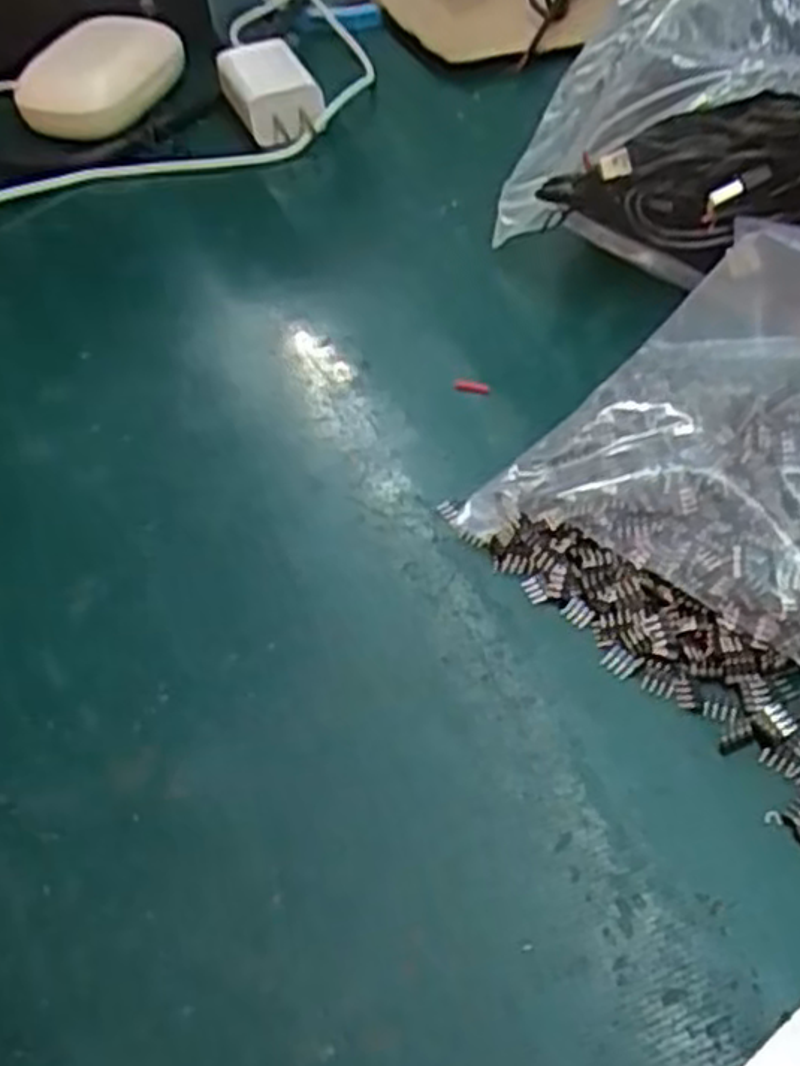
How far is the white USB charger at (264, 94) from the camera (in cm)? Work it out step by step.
Opposite edges: (238, 44), (301, 140)
True size: about 5.4 cm
Size in pixels = sqrt((301 - 238)^2 + (140 - 44)^2) = 115 px
Focal length: about 990 px
Depth = focal length * true size / size in pixels = 990 * 5.4 / 115 = 46.5 cm
